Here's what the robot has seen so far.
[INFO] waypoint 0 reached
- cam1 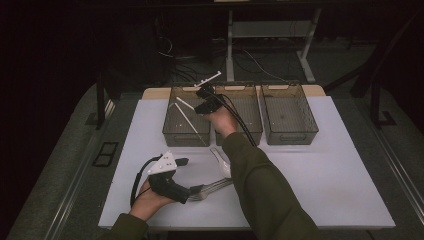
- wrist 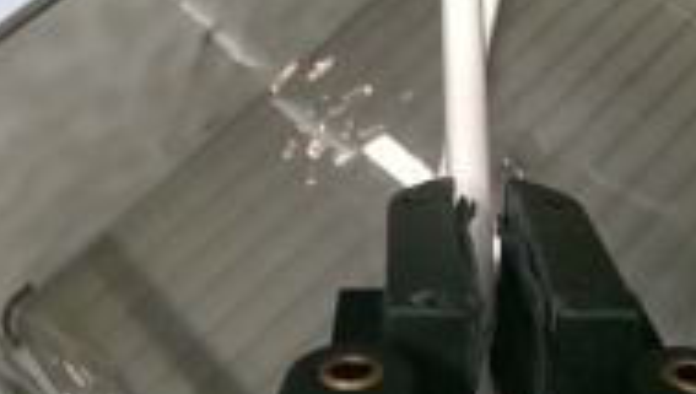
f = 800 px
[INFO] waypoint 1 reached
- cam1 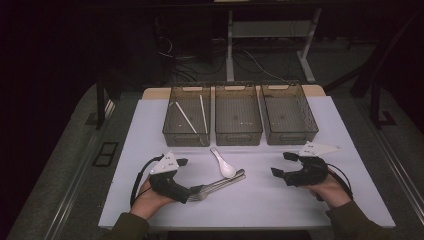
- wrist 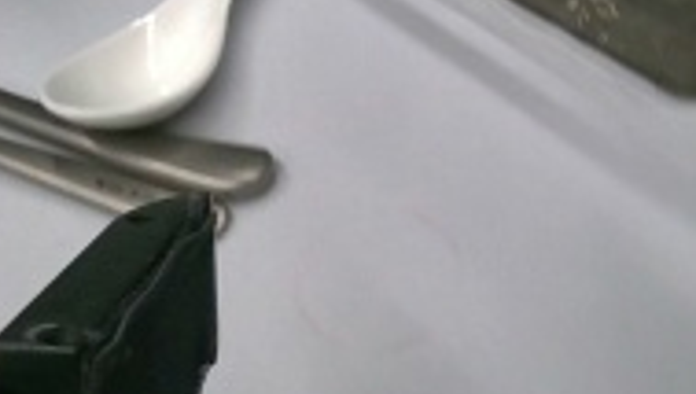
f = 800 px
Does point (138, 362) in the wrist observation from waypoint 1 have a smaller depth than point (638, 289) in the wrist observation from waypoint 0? Yes
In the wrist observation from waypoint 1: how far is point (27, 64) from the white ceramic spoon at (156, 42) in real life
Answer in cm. 4.3 centimeters
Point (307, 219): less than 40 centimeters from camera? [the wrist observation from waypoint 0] Yes
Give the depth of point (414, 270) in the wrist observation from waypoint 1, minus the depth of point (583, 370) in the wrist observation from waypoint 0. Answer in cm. 11.1 centimeters
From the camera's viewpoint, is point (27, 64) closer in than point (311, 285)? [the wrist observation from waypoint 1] No
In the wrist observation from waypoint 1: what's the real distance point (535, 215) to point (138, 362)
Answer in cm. 13.2 centimeters
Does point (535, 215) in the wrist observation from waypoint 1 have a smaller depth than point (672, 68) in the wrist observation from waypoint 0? Yes
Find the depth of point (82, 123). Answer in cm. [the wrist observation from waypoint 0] 20.4 centimeters
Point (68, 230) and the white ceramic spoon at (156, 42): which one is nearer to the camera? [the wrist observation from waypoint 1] Point (68, 230)
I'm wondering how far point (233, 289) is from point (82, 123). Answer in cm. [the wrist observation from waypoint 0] 5.8 centimeters
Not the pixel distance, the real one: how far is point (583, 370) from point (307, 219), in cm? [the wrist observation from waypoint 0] 15.5 centimeters
